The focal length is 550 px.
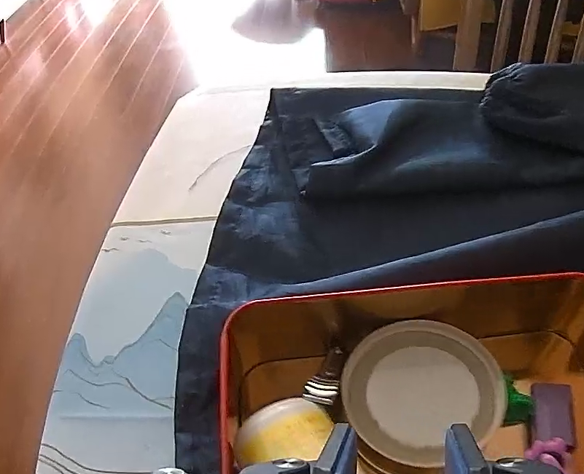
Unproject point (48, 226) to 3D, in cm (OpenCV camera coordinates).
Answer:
(-74.0, -4.9, 154.0)

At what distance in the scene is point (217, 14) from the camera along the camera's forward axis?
2.484 m

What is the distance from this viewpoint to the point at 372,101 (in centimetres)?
43.2

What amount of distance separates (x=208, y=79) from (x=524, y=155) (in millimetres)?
1828

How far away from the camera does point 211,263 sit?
1.102 ft

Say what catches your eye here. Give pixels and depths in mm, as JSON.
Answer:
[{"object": "round metal lid", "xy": [424, 390], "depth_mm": 238}, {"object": "purple block", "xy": [553, 412], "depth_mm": 228}, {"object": "yellow-and-white tube", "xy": [282, 426], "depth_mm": 206}, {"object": "spoon", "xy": [324, 378], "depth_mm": 236}, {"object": "navy garment", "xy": [553, 171], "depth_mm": 362}]

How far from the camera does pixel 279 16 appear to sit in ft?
7.895

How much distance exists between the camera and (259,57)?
2146mm

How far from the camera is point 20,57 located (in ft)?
7.877

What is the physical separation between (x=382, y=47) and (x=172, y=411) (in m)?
2.072

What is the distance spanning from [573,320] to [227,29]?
93.17 inches

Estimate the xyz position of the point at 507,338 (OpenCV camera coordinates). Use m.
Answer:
(0.113, 0.053, 0.270)

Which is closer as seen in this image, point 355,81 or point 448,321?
point 448,321

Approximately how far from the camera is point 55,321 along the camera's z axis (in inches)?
51.33

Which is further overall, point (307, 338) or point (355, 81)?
point (355, 81)

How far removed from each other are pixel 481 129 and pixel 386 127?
0.083 meters

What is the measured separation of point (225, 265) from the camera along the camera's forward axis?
0.335m

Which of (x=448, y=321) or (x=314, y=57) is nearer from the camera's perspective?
(x=448, y=321)
